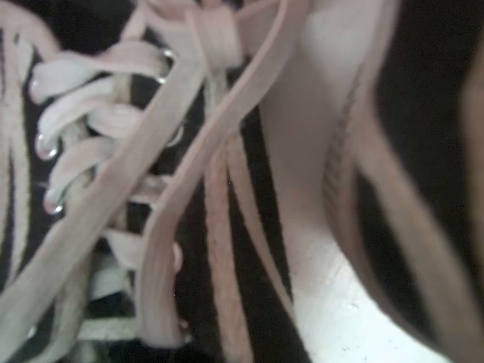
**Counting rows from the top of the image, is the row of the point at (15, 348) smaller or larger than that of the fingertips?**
larger

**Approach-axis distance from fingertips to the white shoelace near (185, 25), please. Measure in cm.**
approximately 0.8 centimeters

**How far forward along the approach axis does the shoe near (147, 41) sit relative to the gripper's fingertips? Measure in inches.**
approximately 0.4 inches

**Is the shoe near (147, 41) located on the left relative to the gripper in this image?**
yes

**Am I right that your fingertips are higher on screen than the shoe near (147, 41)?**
no

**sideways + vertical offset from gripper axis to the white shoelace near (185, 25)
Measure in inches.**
left by 0.7 inches; up by 3.4 inches

